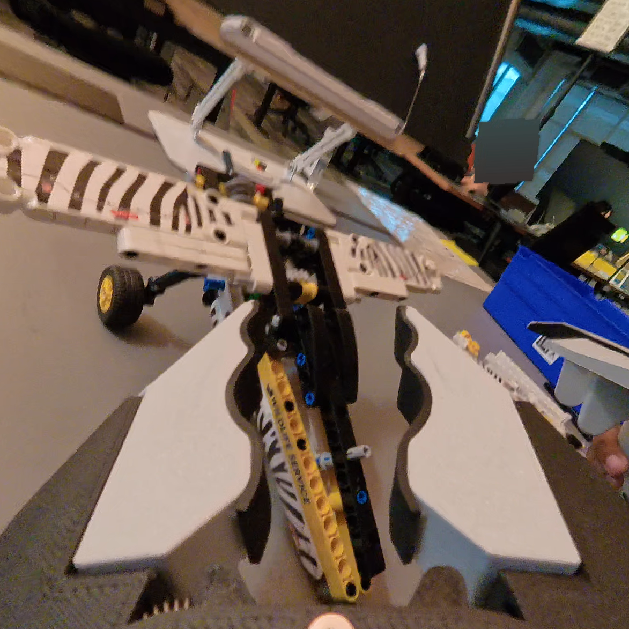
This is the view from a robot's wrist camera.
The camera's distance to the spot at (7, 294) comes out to 21.4 cm.
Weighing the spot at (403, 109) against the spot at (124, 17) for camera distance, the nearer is the spot at (403, 109).
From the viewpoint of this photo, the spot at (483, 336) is 54.4 cm away.
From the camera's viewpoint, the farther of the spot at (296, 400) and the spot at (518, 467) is the spot at (296, 400).
